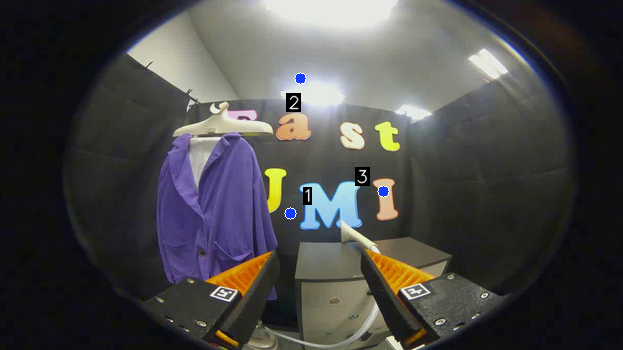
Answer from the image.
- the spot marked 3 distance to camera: 101 centimetres
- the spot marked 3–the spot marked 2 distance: 270 centimetres
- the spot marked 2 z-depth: 257 centimetres
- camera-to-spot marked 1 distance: 91 centimetres
